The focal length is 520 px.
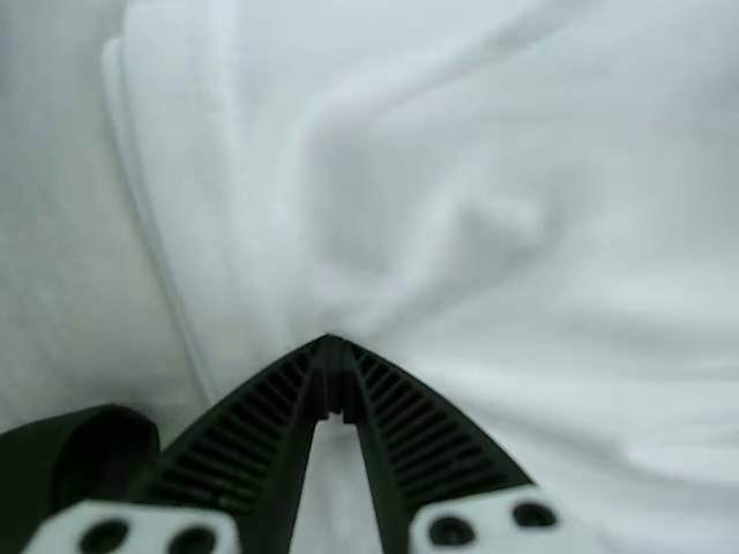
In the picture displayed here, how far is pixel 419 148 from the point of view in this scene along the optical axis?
14.4 centimetres

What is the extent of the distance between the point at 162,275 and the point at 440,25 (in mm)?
99

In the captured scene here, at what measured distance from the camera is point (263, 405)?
113 mm

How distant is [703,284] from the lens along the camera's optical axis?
0.150 meters

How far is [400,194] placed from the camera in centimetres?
14.6

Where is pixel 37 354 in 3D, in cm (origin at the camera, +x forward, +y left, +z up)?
(13.4, 8.5, -2.0)

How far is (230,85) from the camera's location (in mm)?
139

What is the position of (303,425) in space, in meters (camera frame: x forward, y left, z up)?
(0.115, 0.015, -0.033)

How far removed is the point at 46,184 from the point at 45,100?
0.76 inches

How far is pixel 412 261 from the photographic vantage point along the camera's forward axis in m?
0.146

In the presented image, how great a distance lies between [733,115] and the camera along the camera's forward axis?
5.17 inches

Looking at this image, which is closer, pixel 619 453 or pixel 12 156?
pixel 12 156

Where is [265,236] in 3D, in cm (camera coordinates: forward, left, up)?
(14.3, 2.9, 1.1)

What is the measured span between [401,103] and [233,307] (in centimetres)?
7.2

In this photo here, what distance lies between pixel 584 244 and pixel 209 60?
0.114 metres

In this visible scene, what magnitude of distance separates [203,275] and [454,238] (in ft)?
0.228

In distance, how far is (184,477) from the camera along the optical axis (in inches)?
3.69

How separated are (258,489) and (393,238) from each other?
7.7cm

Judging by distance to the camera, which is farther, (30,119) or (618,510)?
(618,510)

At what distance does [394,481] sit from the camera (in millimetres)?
94
